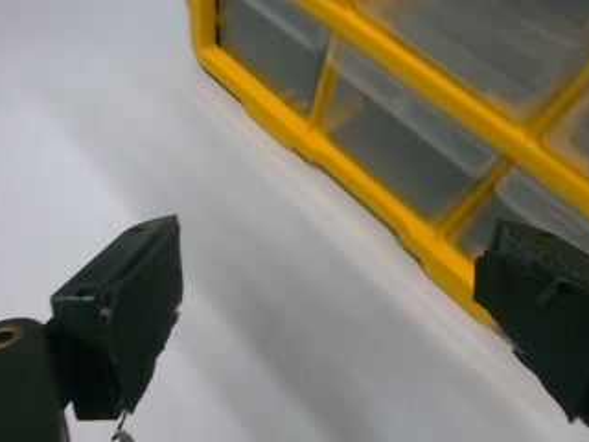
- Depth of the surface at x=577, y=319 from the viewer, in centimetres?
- 7.0 cm
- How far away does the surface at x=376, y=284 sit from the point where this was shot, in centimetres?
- 27.1 cm
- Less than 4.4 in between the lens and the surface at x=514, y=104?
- no
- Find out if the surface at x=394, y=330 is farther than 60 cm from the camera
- no
